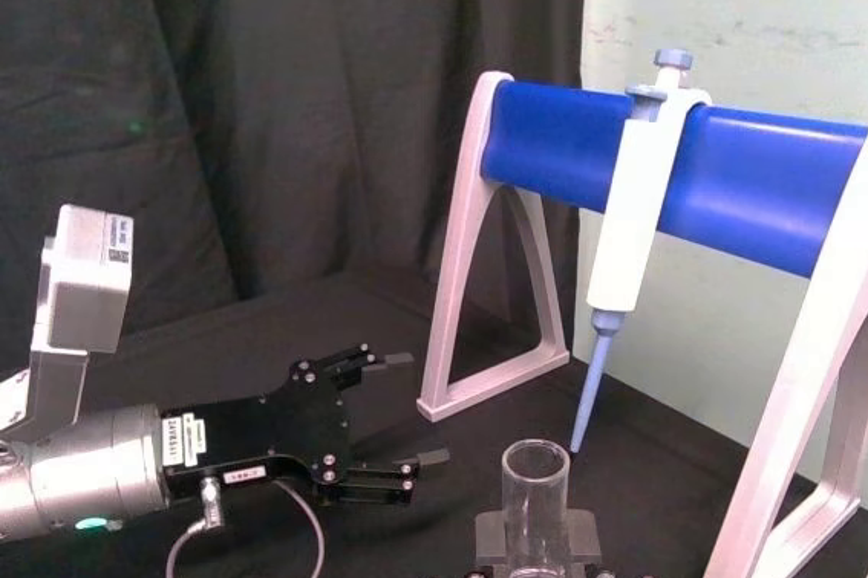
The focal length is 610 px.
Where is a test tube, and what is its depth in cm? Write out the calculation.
Pixel: (542, 532)
Edges: (508, 546), (567, 545)
Size in pixels = √((567 - 508)² + (546 - 545)²) = 59 px
True size ≈ 1.5 cm
Distance from the camera = focal length × true size / size in pixels = 610 × 1.5 / 59 = 15.5 cm
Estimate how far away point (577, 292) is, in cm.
93.5
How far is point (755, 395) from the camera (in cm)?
81.1
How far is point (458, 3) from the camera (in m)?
0.710
